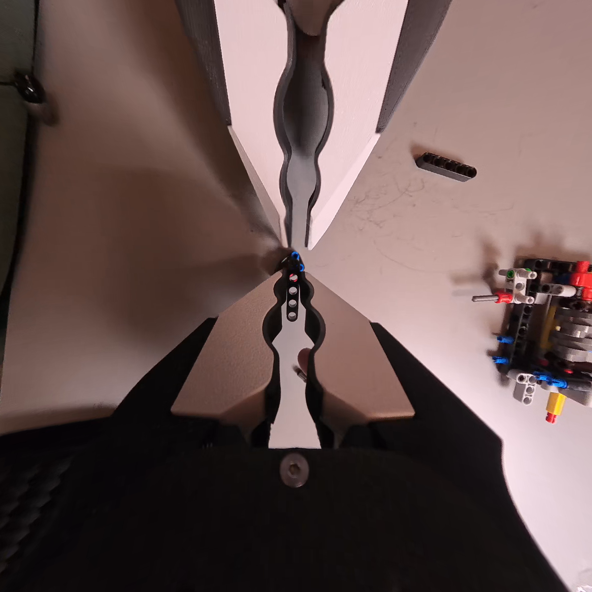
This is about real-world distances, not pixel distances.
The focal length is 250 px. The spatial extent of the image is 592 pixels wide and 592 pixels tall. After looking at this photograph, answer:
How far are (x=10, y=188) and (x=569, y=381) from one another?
35.7 centimetres

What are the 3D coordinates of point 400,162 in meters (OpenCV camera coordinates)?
(0.073, -0.093, 0.174)

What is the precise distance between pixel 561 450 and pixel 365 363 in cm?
25.0

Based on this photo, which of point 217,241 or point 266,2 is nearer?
point 266,2

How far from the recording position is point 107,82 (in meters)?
0.164

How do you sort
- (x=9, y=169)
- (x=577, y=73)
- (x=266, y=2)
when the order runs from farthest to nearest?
(x=577, y=73) > (x=9, y=169) > (x=266, y=2)

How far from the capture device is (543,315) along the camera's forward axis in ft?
0.611

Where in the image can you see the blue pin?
[295,256]

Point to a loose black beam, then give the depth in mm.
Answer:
[446, 166], 171 mm

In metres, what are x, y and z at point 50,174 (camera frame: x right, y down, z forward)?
(-0.168, -0.083, 0.169)

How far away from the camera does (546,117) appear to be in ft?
0.563

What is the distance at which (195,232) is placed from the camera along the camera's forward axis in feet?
0.578

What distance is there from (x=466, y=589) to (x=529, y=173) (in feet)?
0.776

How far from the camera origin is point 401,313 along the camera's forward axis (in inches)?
7.31

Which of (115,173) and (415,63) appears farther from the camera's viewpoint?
(115,173)

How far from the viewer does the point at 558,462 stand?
0.201 m

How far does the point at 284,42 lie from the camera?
8.7 cm

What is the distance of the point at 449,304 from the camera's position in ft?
0.609

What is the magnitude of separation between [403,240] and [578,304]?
0.378 ft
